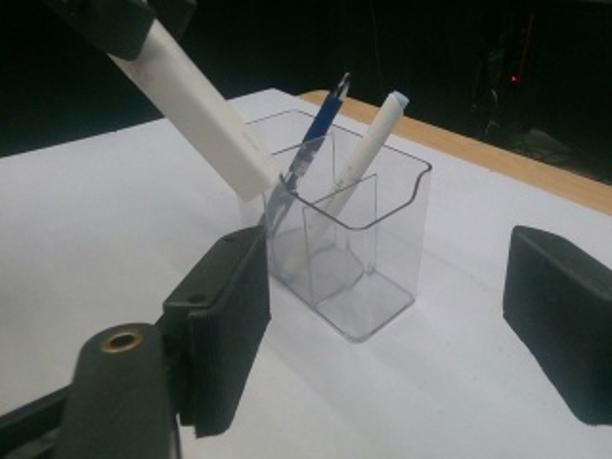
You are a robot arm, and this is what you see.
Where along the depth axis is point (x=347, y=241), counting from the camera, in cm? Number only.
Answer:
21.2
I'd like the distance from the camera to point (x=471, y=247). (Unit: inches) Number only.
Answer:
12.7
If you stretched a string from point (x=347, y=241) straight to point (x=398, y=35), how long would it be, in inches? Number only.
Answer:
63.0
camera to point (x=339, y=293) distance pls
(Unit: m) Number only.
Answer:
0.242
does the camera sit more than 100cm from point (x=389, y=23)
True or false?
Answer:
True.
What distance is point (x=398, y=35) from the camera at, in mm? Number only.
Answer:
1578
